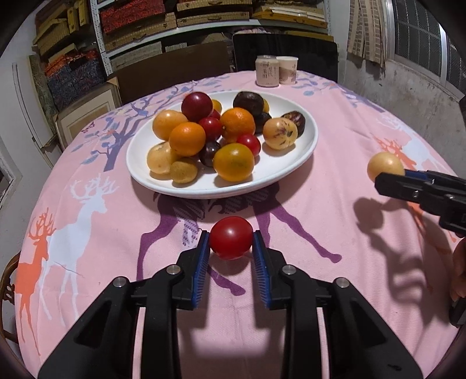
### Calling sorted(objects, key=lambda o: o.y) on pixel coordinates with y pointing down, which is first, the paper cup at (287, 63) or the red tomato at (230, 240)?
the paper cup

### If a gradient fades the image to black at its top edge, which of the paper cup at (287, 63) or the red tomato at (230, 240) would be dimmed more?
the paper cup

